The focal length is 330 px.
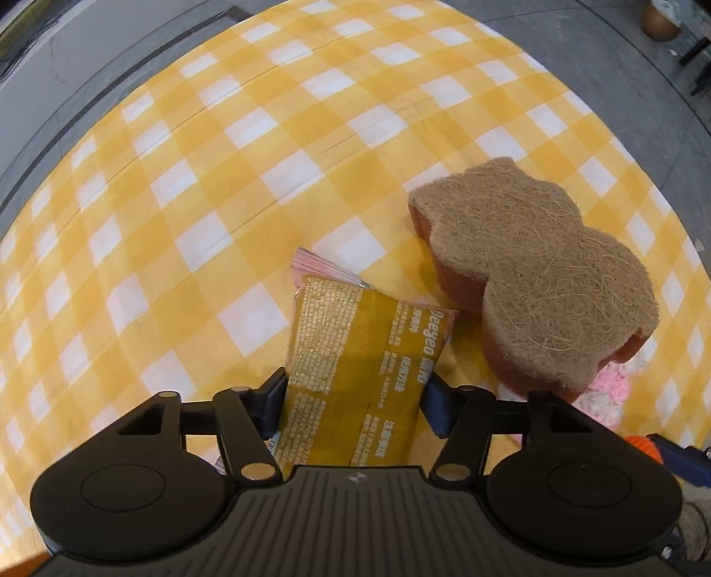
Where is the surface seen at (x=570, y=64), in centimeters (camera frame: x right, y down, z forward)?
(71.1, -77.3, 72.3)

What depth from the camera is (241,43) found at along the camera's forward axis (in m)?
0.300

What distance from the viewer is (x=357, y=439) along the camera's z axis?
3.98 inches

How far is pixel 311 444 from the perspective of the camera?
0.327ft

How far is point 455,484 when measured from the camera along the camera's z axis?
0.163 feet

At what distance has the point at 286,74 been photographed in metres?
0.290

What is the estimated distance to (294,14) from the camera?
309 mm

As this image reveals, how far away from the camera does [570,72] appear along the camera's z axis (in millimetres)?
711

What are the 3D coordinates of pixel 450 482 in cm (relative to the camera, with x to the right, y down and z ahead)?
(1.6, 3.3, 5.0)

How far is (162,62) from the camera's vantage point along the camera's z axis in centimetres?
73.2

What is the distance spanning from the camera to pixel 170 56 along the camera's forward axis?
737 mm
